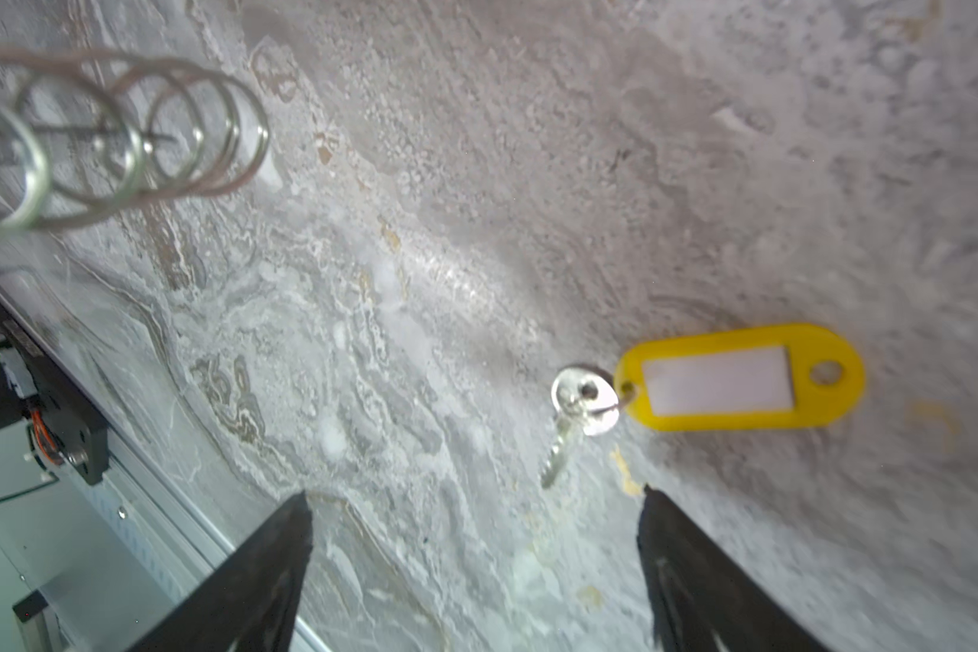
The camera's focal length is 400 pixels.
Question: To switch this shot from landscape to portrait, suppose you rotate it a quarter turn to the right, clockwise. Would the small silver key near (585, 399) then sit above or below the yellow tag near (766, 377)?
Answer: Above

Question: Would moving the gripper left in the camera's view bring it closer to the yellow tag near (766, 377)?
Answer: No

